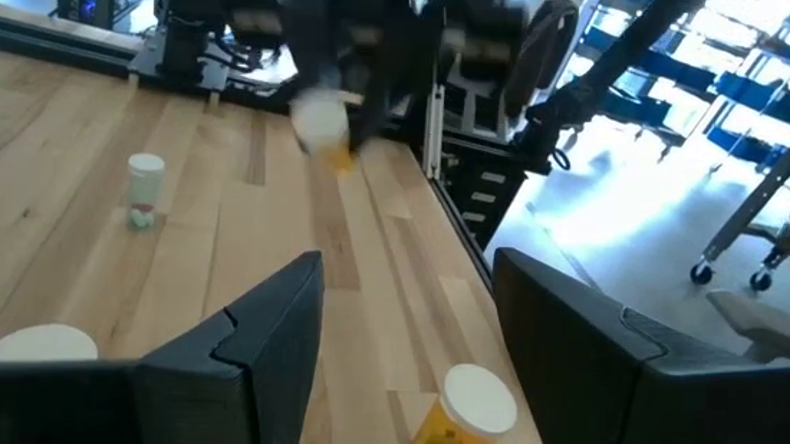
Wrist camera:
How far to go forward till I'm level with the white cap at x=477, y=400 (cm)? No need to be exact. ~11 centimetres
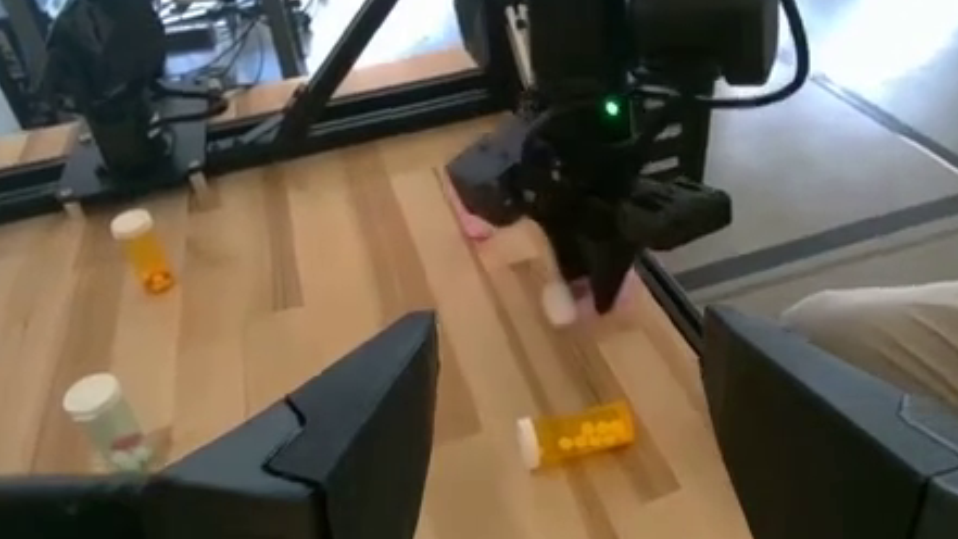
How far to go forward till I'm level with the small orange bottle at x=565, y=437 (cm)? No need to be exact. ~23 centimetres
